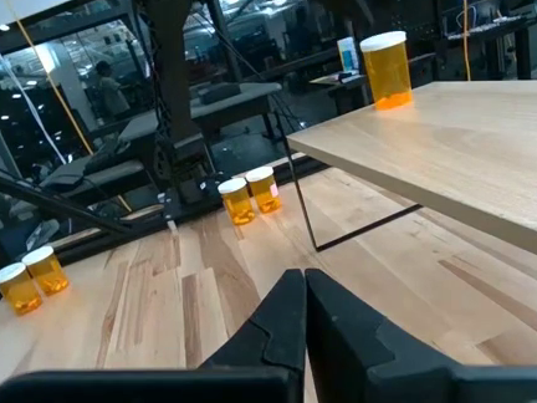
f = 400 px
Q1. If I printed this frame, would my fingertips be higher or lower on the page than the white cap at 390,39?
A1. The fingertips are lower in the frame.

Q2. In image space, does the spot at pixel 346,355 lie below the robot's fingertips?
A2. Yes.

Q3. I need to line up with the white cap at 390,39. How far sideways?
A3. 109 millimeters right or so.

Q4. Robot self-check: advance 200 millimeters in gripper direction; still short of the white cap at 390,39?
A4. yes

